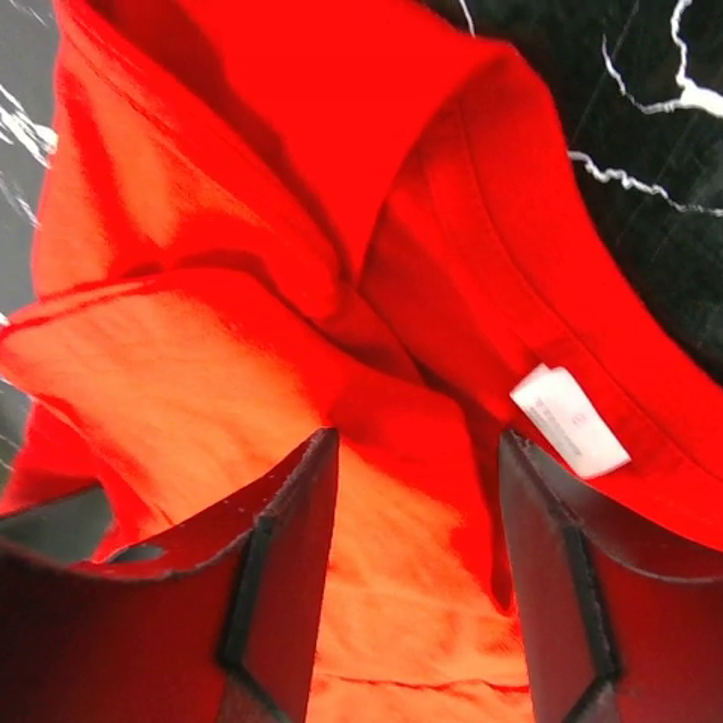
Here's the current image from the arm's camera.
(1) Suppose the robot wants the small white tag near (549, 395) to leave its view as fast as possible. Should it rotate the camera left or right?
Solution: left
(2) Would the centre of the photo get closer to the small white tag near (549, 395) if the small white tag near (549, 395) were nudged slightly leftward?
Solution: yes
